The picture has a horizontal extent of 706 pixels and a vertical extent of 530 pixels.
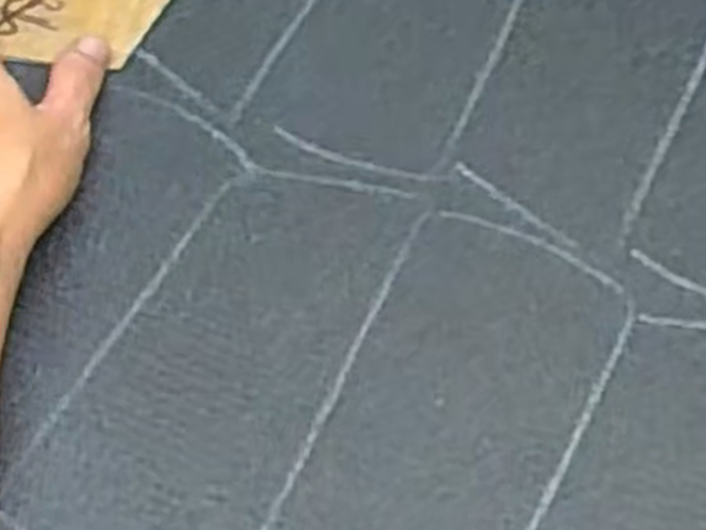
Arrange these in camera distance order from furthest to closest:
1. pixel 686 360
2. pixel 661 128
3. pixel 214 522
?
pixel 661 128 > pixel 686 360 > pixel 214 522

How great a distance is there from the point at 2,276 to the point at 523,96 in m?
0.209

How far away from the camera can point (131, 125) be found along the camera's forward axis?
1.410 ft

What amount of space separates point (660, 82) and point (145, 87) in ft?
0.651

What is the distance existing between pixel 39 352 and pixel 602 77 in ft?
0.774

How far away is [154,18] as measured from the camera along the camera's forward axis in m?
0.456

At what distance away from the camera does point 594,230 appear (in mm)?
419

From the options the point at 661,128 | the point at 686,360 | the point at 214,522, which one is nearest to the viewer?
the point at 214,522

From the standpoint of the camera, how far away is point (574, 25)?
0.465m

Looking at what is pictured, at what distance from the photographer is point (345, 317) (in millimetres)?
399

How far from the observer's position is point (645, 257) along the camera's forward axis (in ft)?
1.361

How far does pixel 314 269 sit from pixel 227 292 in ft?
0.104

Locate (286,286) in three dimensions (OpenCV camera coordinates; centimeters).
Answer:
(-2.3, 0.7, 40.4)

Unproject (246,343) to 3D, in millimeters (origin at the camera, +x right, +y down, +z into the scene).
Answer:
(-36, 26, 392)

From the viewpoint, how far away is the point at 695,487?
14.84 inches

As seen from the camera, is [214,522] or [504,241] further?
[504,241]

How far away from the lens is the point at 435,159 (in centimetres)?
43.1

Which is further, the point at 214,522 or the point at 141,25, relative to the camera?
the point at 141,25

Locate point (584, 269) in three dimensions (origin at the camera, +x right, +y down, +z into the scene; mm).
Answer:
(79, 1, 411)

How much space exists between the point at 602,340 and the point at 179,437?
0.473 ft

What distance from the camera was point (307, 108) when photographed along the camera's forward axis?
44.1 centimetres

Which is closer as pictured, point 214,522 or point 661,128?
point 214,522

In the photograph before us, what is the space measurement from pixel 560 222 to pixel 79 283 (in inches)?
6.74
